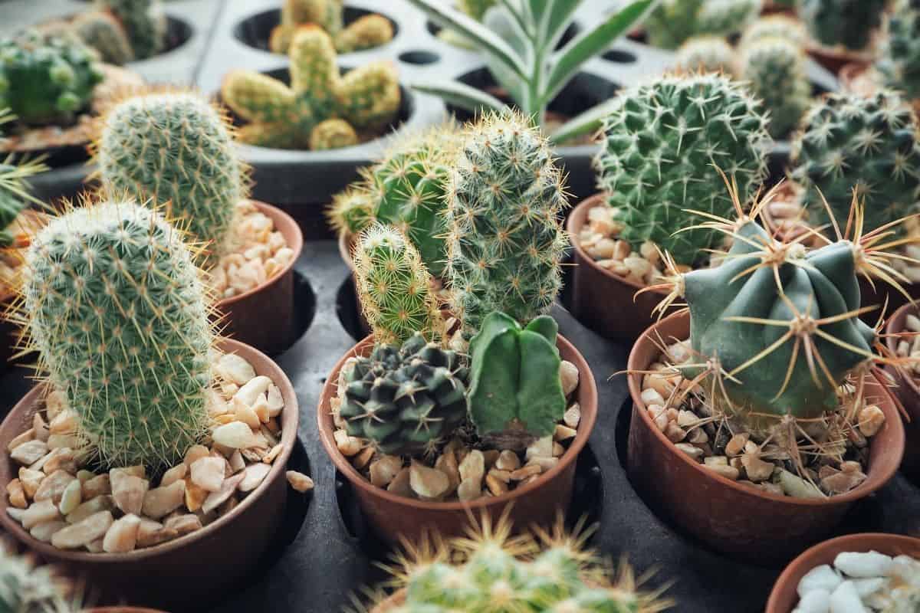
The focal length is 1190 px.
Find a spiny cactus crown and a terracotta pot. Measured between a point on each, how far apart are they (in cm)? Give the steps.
Spiny cactus crown: pixel (121, 329), depth ≈ 26.3 cm
Terracotta pot: pixel (457, 512), depth ≈ 26.7 cm
Difference in the image plane ≈ 8.5 cm
Depth difference = 26.7 - 26.3 = 0.4 cm
Distance = √(difference in the image plane² + depth difference²) = √(8.5² + 0.4²) = 8.5 cm
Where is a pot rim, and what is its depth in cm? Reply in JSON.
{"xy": [479, 503], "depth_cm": 26.4}
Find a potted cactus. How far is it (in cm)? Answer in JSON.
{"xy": [468, 354], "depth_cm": 28.7}
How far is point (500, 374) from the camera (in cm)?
26.7
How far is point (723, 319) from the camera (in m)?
0.272
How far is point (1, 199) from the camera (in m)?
0.333
